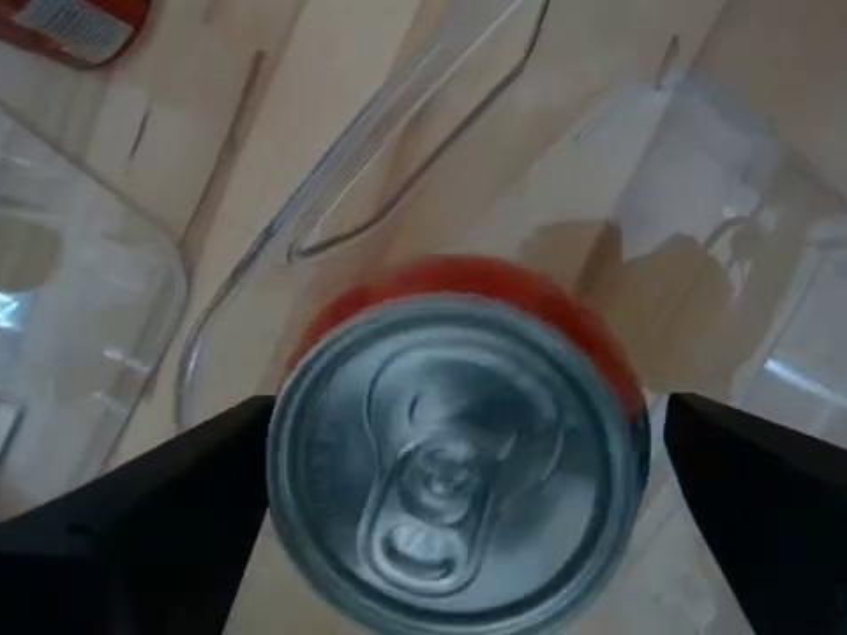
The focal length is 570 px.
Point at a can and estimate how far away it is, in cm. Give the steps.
Position in the image: (459, 443)
Endpoints: (269, 444), (648, 444)
Apparent span = 648 - 269 = 379 px
Real span ≈ 6.1 cm
Depth = focal length × real span / apparent span = 570 × 6.1 / 379 = 9.2 cm
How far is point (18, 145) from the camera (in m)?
0.26
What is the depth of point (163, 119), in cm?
23.5
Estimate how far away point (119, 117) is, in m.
0.24
